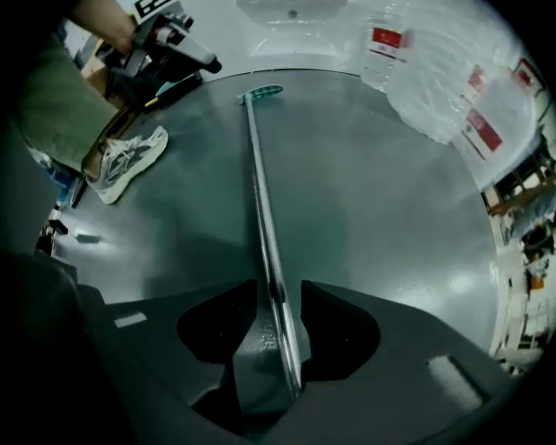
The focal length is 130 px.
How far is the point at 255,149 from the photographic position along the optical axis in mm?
206

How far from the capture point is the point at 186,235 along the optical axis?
0.16 metres

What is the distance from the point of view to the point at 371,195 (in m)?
0.16

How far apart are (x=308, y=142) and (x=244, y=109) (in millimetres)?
213

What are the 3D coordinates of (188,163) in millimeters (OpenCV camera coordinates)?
(-175, -107, 219)

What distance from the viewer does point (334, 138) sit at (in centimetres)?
20.5

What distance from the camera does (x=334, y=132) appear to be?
0.21 meters

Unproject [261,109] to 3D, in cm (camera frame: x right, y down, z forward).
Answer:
(-4.0, -25.9, 26.2)

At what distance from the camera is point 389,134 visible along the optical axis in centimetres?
20.7

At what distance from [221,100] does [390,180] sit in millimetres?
519

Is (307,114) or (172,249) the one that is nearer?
(172,249)

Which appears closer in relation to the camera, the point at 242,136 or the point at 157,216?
the point at 157,216

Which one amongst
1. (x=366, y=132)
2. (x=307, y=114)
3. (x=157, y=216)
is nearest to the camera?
(x=157, y=216)

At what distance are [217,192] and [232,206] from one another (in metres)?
0.04

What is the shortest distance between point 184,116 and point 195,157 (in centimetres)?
28.6

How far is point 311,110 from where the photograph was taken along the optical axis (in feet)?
0.81

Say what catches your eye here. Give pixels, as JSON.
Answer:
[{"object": "handle", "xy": [261, 190]}]

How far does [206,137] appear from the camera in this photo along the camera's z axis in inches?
9.63
